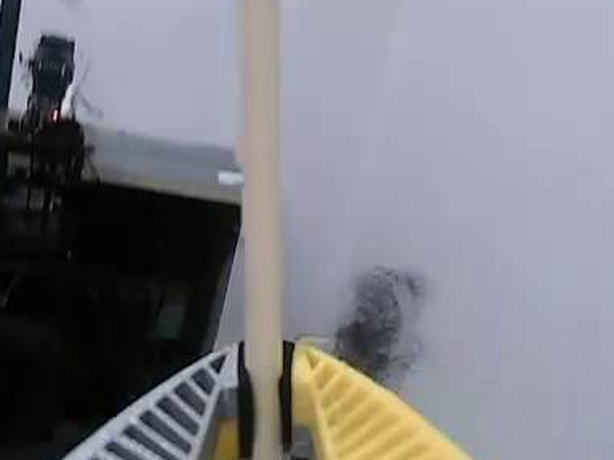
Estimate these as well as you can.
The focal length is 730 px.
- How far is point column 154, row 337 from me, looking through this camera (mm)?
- Around 1923 millimeters.
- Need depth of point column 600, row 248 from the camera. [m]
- The depth is 1.105 meters.
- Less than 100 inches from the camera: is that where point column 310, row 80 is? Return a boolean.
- True
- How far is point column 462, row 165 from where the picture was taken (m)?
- I'd estimate 1.477 meters.
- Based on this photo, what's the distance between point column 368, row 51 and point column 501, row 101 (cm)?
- It comes to 56.8 centimeters.
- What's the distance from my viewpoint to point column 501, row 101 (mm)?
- 1383 millimeters, roughly.
